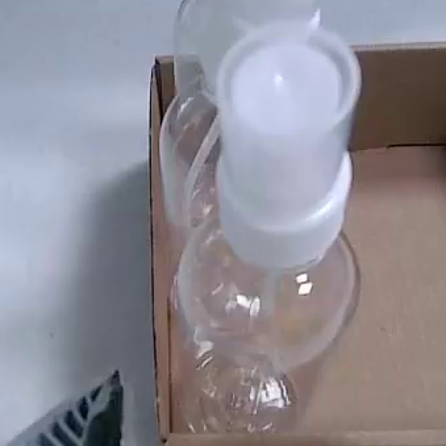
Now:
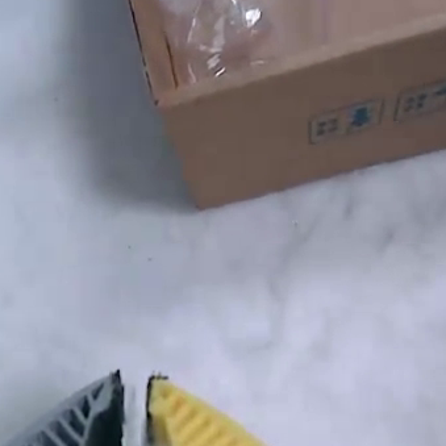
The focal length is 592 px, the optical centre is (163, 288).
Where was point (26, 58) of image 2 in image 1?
[31, 283]
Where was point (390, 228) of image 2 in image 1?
out of view
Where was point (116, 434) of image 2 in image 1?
on the gripper
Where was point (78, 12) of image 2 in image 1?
[88, 252]
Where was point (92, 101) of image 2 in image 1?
[86, 347]
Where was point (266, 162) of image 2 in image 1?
out of view
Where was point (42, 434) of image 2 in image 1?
on the gripper
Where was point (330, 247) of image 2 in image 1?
out of view
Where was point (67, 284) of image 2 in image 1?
out of view
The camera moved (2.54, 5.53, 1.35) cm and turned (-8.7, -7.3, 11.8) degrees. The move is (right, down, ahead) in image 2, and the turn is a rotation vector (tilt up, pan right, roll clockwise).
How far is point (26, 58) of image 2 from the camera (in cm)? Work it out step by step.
In image 1: (31, 283)
Lens distortion: small
Corrected for the turn = (31, 283) rotated by (8.7, 7.3, -11.8) degrees = (100, 213)
Parallax in y = 213 - 58 = 155 px
Pixels from centre = 213 - 288 = -75 px
Depth = (focal length * move down - pixels from centre * move ahead) / parallax = (592 * 5.53 - (-75) * 1.35) / 155 = (3273.76 - (-101.25)) / 155 = 3375.01 / 155 = 21.8 cm
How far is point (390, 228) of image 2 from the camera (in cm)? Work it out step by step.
In image 1: out of view, so can't triangulate
Depth by eye ~ 16.3 cm
